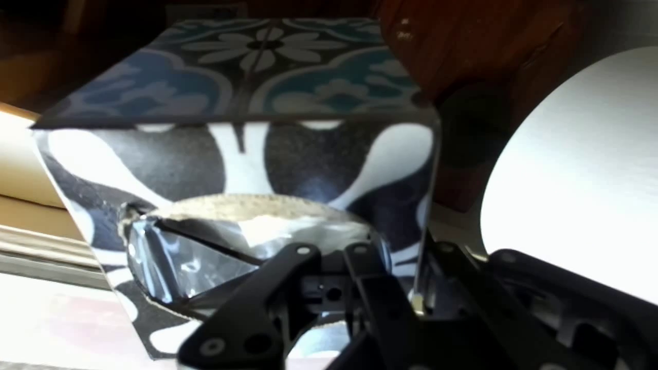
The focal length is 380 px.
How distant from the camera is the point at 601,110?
0.985ft

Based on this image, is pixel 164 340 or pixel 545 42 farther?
pixel 545 42

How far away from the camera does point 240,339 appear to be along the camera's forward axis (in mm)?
86

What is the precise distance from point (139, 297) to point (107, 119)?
79mm

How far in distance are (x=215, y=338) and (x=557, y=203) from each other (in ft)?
0.979

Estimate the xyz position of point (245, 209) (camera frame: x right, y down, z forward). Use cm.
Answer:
(-2.8, 0.7, 12.5)

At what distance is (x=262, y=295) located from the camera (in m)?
0.102

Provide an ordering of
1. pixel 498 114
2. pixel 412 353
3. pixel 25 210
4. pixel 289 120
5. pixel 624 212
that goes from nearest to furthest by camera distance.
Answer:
pixel 412 353, pixel 289 120, pixel 624 212, pixel 25 210, pixel 498 114

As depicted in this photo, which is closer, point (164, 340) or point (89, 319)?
point (164, 340)

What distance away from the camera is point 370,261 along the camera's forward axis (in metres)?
0.117

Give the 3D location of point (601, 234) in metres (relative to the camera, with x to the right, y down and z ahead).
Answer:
(0.190, 0.034, 0.266)

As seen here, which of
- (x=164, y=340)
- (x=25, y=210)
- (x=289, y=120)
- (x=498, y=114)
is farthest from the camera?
(x=498, y=114)

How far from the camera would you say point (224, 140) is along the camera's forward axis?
109mm

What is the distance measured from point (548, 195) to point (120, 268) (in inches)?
12.16

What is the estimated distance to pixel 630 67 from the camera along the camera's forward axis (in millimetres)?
313

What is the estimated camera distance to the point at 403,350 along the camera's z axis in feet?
0.245

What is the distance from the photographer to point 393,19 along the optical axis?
0.562 meters

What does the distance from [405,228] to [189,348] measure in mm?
75

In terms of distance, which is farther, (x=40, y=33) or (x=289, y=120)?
(x=40, y=33)

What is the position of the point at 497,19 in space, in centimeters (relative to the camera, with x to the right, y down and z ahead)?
(26.3, -26.4, 59.5)

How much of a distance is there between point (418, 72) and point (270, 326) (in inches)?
22.91

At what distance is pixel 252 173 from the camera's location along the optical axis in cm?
11.6

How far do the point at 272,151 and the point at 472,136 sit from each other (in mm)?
590
